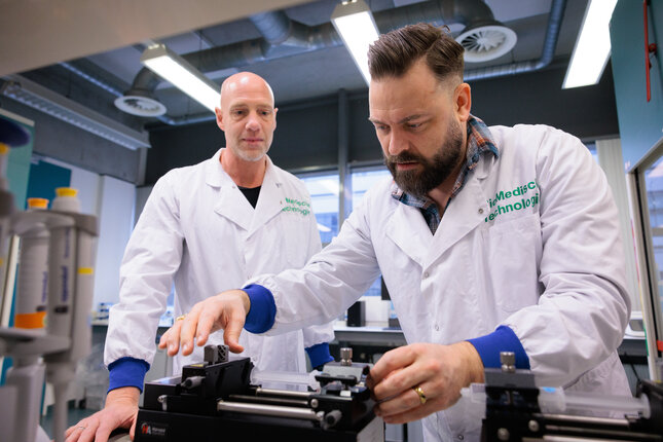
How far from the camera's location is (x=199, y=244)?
1.49 meters

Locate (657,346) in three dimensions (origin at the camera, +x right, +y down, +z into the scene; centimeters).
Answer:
(156, 60, 203)

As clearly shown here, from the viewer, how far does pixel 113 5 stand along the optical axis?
5.16 ft

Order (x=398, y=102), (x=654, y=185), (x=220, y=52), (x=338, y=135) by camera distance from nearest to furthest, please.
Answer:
1. (x=398, y=102)
2. (x=654, y=185)
3. (x=220, y=52)
4. (x=338, y=135)

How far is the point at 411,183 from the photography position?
1.09 meters

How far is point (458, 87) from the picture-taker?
108 centimetres

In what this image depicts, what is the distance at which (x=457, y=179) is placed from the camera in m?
1.10

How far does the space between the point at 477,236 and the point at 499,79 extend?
13.2 ft

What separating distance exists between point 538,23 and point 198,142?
159 inches

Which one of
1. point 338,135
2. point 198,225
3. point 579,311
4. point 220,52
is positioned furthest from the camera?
point 338,135

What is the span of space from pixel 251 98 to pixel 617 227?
4.15 feet

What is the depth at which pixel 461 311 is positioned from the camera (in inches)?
39.1

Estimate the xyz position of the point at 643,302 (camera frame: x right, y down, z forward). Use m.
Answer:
(1.53, 0.40, 2.08)

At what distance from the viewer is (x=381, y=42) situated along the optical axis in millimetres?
1042

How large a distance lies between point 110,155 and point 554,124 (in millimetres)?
5096

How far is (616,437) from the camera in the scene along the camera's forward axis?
547mm

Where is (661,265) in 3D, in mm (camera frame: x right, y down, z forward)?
(1625, 220, 2096)

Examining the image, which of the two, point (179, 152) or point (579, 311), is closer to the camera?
point (579, 311)

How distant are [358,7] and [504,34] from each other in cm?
112

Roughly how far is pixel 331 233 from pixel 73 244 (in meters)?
4.44

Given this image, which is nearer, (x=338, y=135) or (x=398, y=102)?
(x=398, y=102)

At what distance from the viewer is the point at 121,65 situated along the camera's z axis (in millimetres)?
4590

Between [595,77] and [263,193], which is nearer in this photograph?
[263,193]
